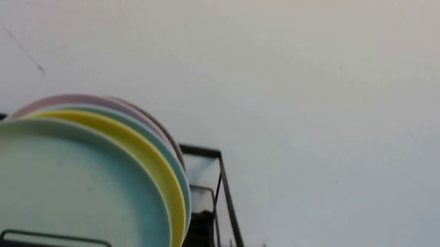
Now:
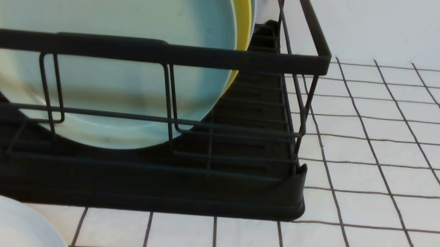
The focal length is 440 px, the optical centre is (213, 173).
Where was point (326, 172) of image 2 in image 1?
out of view
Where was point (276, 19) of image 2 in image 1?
[211, 211]
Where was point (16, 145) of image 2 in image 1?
out of view
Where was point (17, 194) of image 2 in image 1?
out of view
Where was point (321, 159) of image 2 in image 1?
out of view
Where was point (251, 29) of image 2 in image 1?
[186, 229]
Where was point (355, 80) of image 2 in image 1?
out of view
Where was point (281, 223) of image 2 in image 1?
out of view
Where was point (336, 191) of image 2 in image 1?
out of view
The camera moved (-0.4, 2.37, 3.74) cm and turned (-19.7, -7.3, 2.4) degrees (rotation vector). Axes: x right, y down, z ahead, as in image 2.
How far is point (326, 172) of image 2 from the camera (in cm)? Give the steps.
Same point in image 1: out of view, so can't triangulate
Estimated depth ~ 34.5 cm
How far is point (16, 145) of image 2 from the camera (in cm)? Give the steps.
Same point in image 1: out of view, so can't triangulate
Estimated depth ~ 33.2 cm
